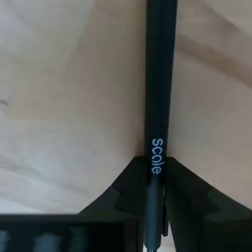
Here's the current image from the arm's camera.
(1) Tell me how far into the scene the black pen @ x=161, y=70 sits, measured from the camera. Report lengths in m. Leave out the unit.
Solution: 0.082
